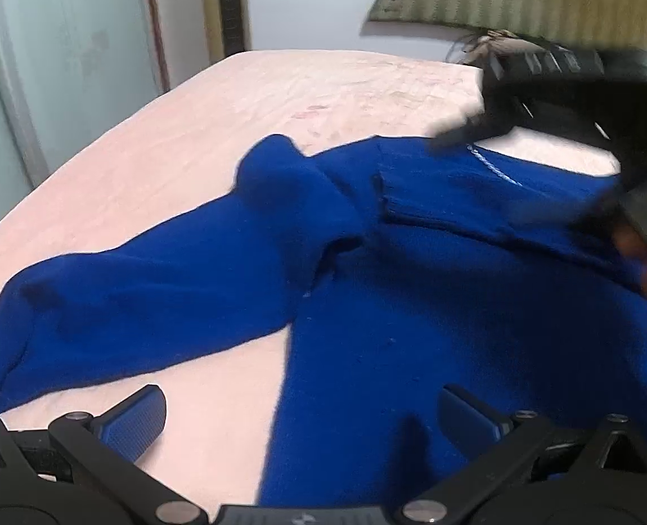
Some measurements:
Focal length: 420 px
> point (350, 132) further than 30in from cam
no
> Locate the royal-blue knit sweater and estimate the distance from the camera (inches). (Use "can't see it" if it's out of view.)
(448, 284), 9.3in
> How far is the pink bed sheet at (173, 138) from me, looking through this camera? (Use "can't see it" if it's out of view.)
about 15.8in
